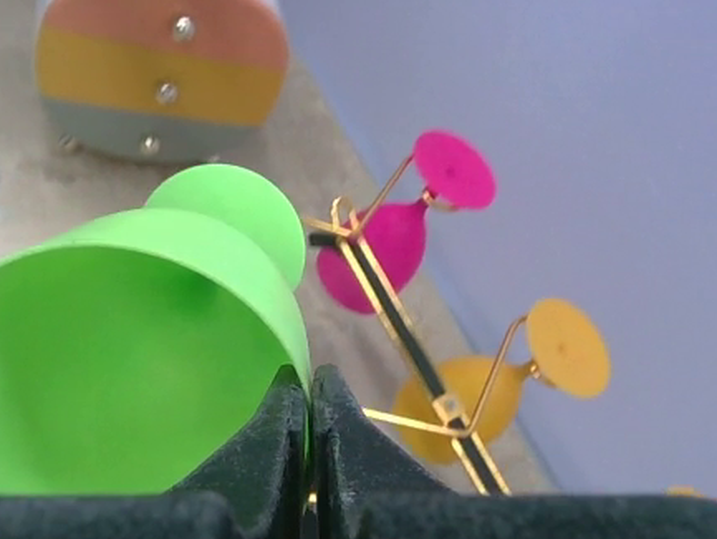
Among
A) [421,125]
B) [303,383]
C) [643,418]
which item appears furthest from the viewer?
[421,125]

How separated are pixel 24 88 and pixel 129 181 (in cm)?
15.6

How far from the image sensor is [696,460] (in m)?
0.654

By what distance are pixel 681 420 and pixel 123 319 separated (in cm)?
63.2

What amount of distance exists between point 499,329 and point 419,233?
284 millimetres

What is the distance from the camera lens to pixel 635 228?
0.648m

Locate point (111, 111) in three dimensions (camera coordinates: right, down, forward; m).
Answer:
(-0.241, -0.153, 0.626)

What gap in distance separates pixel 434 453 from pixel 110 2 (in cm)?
46.1

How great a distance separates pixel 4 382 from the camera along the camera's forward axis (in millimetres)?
147

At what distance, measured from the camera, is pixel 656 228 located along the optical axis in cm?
63.3

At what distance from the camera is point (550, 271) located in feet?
2.395

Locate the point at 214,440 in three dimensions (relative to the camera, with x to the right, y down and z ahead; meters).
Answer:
(-0.041, 0.049, 0.181)

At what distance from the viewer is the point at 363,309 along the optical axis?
606mm

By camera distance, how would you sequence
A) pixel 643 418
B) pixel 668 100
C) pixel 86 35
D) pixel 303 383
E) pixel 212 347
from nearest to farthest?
pixel 303 383
pixel 212 347
pixel 86 35
pixel 668 100
pixel 643 418

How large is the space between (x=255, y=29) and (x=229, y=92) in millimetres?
77

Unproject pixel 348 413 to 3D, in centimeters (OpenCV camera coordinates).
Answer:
(-0.2, 2.5, 11.0)

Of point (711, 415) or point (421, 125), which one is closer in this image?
point (711, 415)

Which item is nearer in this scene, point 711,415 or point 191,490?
point 191,490

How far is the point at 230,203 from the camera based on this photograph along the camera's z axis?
0.276 m

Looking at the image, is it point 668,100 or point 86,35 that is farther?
point 668,100

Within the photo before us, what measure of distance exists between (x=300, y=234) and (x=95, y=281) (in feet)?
0.419

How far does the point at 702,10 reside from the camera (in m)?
0.563

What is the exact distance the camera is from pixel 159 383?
0.183 meters
